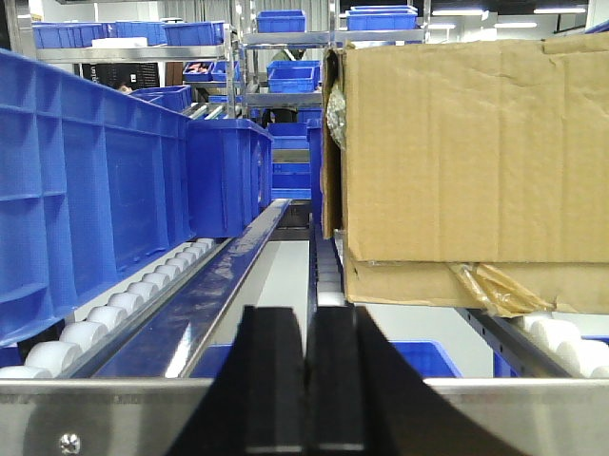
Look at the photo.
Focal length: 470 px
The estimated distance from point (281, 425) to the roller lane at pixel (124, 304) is 34.4 centimeters.
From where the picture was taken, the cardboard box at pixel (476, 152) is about 33.7 centimeters away.
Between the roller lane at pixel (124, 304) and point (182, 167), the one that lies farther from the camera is point (182, 167).
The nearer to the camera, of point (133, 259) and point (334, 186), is point (334, 186).
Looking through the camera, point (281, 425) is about 7.5 centimeters away.
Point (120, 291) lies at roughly 46.3 centimeters from the camera.
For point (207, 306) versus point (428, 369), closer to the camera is point (207, 306).
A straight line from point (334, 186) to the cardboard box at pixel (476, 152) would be 10.9 centimeters long.
